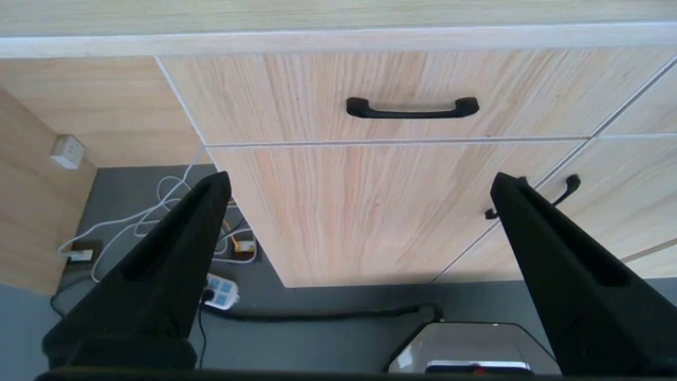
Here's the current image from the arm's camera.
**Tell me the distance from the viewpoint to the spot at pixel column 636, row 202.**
593 mm

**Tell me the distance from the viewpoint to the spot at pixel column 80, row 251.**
1089 mm

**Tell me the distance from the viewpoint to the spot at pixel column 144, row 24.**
276 mm

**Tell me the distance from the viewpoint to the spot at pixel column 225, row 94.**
331 mm

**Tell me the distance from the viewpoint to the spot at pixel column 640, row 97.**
362 mm

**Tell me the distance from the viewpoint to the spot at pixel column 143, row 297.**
78 mm

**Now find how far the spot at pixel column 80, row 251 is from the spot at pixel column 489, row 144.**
1201 mm

